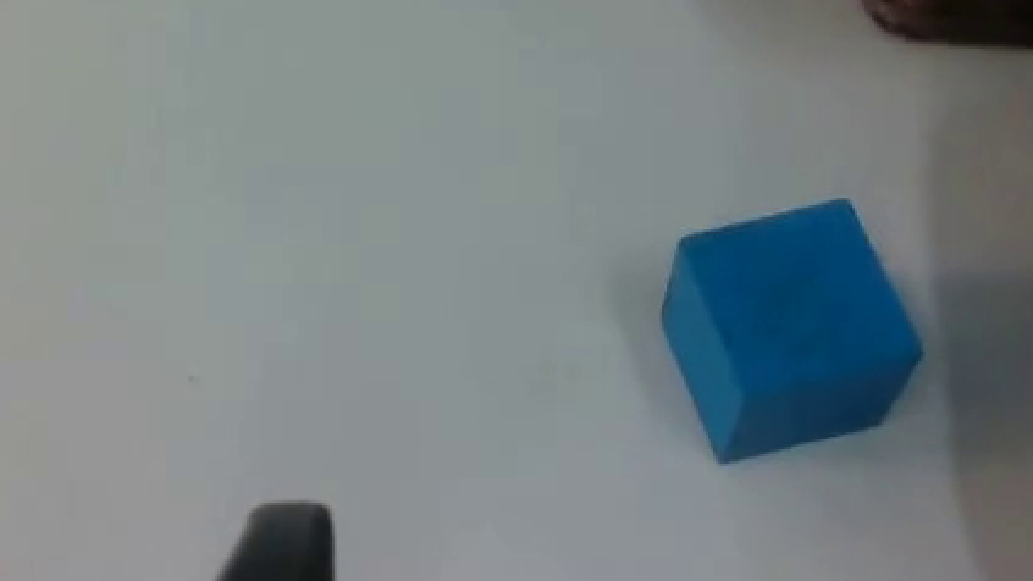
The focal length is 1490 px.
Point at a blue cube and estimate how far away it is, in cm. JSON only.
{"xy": [792, 328], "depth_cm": 39.4}
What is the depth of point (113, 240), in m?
0.474
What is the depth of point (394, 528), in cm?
41.9
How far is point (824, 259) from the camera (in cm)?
40.4
